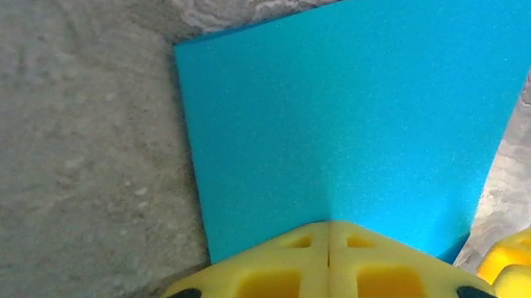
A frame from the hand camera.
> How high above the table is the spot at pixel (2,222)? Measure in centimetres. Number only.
0.0
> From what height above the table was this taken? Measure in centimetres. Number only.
5.1
